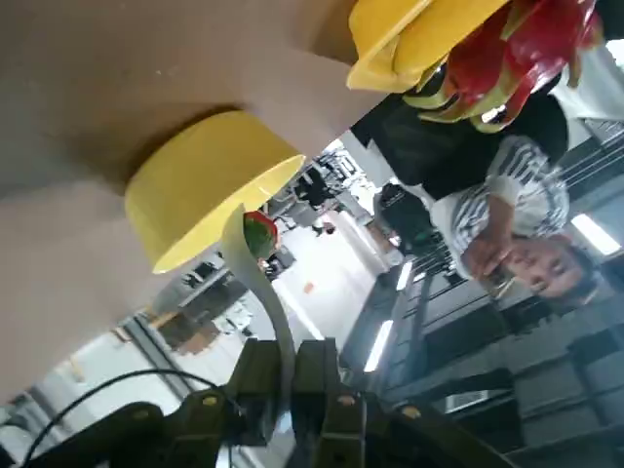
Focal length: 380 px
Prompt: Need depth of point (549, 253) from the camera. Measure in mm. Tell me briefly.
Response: The distance between the lens and point (549, 253) is 1067 mm.

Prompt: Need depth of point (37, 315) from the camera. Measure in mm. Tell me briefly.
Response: The distance between the lens and point (37, 315) is 329 mm.

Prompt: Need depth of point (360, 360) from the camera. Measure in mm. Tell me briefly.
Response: The distance between the lens and point (360, 360) is 6485 mm.

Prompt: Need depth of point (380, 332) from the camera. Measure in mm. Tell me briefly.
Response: The distance between the lens and point (380, 332) is 5598 mm.

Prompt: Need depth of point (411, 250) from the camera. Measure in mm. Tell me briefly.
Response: The distance between the lens and point (411, 250) is 2167 mm.

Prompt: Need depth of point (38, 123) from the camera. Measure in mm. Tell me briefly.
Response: The distance between the lens and point (38, 123) is 125 mm.

